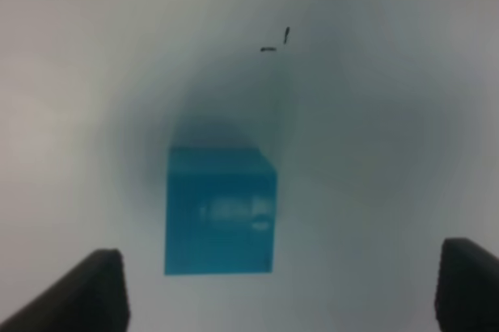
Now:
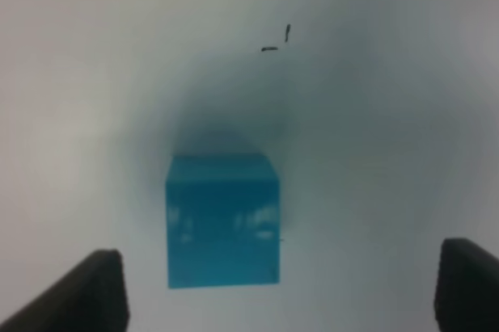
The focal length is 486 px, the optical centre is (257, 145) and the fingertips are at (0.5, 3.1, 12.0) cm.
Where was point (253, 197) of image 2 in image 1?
[251, 190]
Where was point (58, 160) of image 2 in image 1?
[57, 149]
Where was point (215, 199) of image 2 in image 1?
[213, 191]
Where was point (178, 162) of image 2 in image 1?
[176, 154]
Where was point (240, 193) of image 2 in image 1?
[239, 186]
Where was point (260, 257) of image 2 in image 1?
[255, 247]
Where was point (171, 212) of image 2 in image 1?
[170, 202]
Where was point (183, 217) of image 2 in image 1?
[181, 208]
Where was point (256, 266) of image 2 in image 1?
[251, 256]
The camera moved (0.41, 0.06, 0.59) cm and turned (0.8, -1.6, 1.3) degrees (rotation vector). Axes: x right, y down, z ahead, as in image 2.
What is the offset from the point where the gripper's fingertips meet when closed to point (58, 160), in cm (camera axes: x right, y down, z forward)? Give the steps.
Same point in image 1: (57, 149)
Lens distortion: small
With the camera's turn undone = (57, 149) rotated by (-0.8, 1.6, -1.3) degrees = (73, 160)
Parallax in x = 73 − 58 = 15 px
Pixels from centre = 73 − 257 = -184 px
Depth = (focal length × move right − pixels from centre × move ahead) ÷ parallax = (486 × 0.41 − (-184) × 0.59) ÷ 15 = (199.26 − (-108.56)) ÷ 15 = 307.82 ÷ 15 = 20.5 cm
Right of the camera = (x − centre x) × depth ÷ focal length = (58 − 257) × 20.5 ÷ 486 = -8.4 cm
Down from the camera = (y − centre y) × depth ÷ focal length = (160 − 145) × 20.5 ÷ 486 = 0.6 cm
Offset = (right, down, depth) − fingertips = (-8.4, 0.6, 20.5) − (0.5, 3.1, 12.0) = (-8.9, -2.5, 8.5) cm
Between the fingers? no
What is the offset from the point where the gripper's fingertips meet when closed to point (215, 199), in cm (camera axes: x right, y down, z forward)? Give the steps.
Same point in image 1: (213, 191)
Lens distortion: small
With the camera's turn undone = (213, 191) rotated by (-0.8, 1.6, -1.3) degrees = (228, 199)
Parallax in x = 228 − 215 = 13 px
Pixels from centre = 228 − 257 = -29 px
Depth = (focal length × move right − pixels from centre × move ahead) ÷ parallax = (486 × 0.41 − (-29) × 0.59) ÷ 13 = (199.26 − (-17.11)) ÷ 13 = 216.37 ÷ 13 = 16.6 cm
Right of the camera = (x − centre x) × depth ÷ focal length = (215 − 257) × 16.6 ÷ 486 = -1.4 cm
Down from the camera = (y − centre y) × depth ÷ focal length = (199 − 145) × 16.6 ÷ 486 = 1.8 cm
Offset = (right, down, depth) − fingertips = (-1.4, 1.8, 16.6) − (0.5, 3.1, 12.0) = (-1.9, -1.3, 4.6) cm
Between the fingers? no
